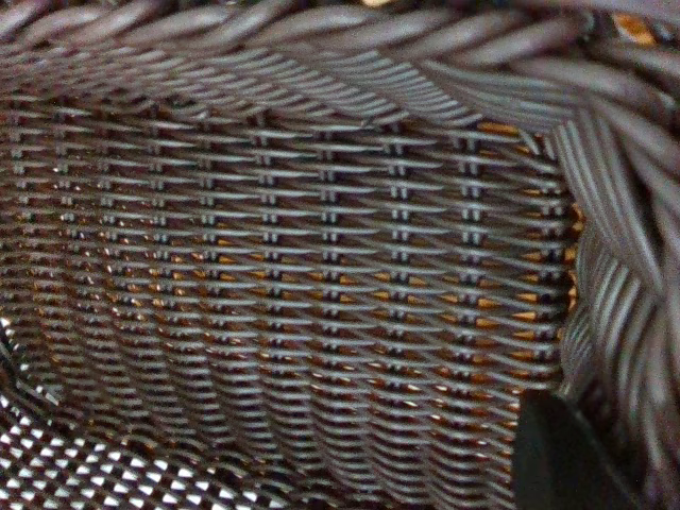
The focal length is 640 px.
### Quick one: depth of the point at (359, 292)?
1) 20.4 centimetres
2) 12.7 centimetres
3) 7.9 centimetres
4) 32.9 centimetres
1)

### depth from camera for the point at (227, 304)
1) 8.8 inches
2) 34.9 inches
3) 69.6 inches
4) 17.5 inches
1)

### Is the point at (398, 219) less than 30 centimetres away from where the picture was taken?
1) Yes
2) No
1)

